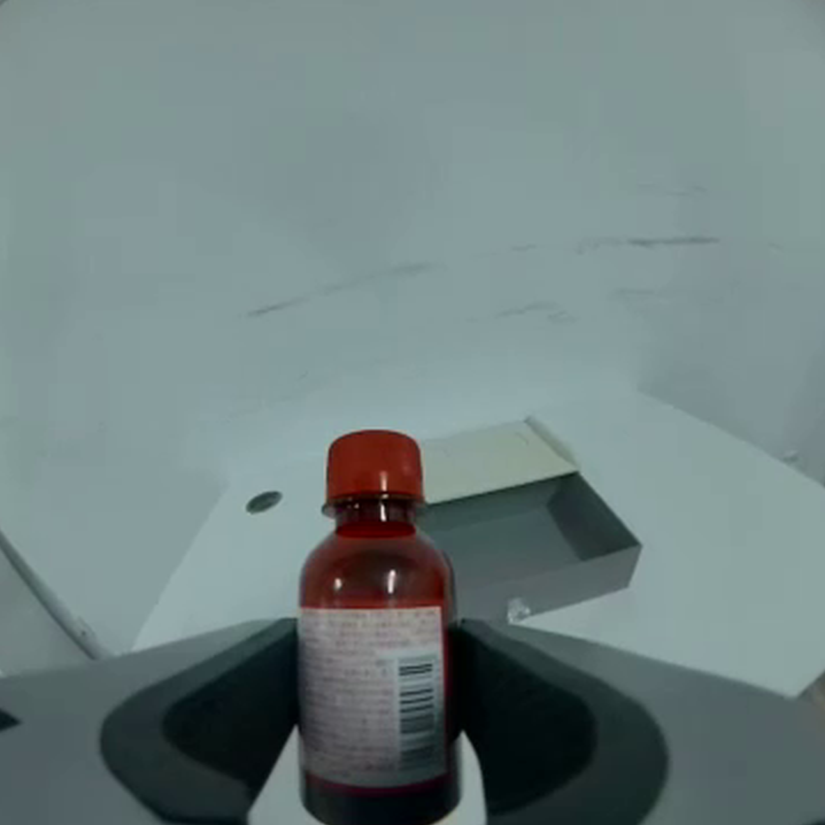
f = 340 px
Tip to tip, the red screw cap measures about 2.6 cm.
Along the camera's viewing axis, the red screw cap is 9.5 cm out.
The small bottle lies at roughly 7.3 cm from the camera.
